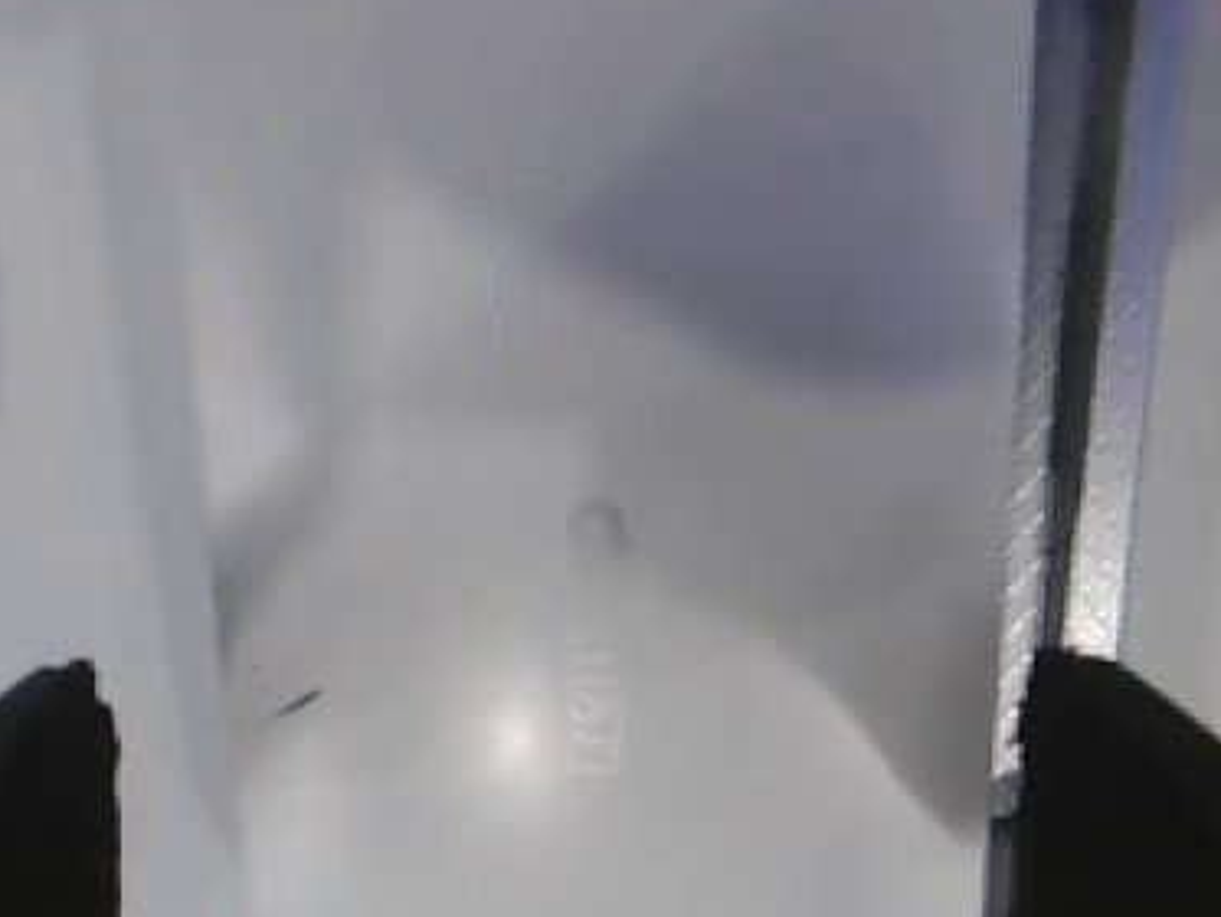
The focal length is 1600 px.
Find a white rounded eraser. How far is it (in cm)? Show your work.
Pixel: (600, 450)
Edges: (204, 460), (1009, 460)
Apparent span = 1009 - 204 = 805 px
Actual span ~ 6.1 cm
Depth = focal length * actual span / apparent span = 1600 * 6.1 / 805 = 12.1 cm
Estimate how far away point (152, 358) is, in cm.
15.7
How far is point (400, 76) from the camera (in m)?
0.116
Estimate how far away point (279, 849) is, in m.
0.135
